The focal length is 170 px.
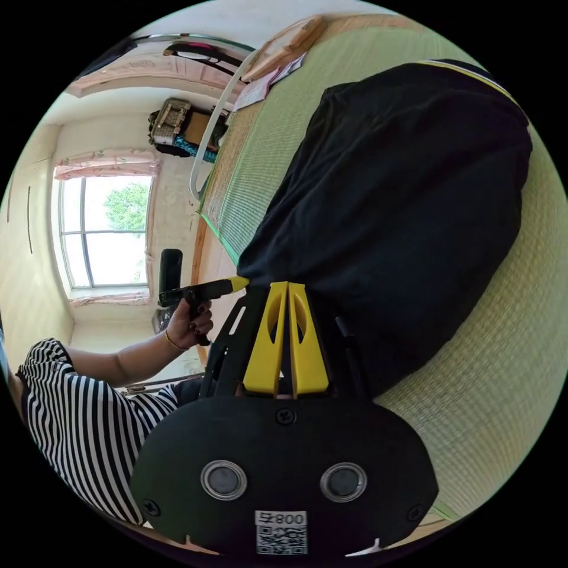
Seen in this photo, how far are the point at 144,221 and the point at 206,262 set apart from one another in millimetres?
1281

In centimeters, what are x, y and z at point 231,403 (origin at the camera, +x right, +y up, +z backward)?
(-1.9, -3.9, -4.7)

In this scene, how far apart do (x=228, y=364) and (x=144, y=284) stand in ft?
11.950

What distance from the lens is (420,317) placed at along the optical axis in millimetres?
94

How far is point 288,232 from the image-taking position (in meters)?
0.180

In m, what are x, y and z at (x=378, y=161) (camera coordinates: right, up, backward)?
(0.081, 0.111, -0.105)

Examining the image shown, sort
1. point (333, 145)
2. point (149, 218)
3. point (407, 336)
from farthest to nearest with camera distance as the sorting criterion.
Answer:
point (149, 218)
point (333, 145)
point (407, 336)

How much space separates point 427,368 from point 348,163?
190mm

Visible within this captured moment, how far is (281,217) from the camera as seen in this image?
195 millimetres

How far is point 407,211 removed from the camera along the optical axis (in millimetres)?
99

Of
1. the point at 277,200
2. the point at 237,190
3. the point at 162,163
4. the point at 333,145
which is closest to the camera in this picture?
the point at 333,145

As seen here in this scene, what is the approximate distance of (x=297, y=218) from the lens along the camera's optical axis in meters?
0.168

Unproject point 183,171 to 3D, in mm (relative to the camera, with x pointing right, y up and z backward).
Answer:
(-1434, 1635, -1709)

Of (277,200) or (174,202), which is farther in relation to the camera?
(174,202)

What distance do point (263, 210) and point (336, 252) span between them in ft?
0.566

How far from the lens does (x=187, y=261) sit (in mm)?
2668

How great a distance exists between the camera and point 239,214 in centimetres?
33.0

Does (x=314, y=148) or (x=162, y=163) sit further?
(x=162, y=163)

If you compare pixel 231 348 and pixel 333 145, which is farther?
pixel 333 145

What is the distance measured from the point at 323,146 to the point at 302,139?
0.076m

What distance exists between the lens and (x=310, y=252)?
0.162m

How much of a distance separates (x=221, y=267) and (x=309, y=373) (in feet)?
7.347

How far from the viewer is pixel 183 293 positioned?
244mm
